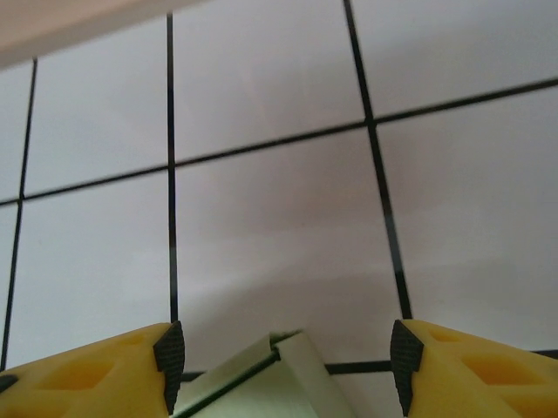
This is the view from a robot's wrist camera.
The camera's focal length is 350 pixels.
The spot at (219, 60) sits 184 millimeters from the camera.
The spot at (155, 165) has a depth from the camera of 179 millimeters.
The spot at (234, 189) sits 163 millimeters from the camera.
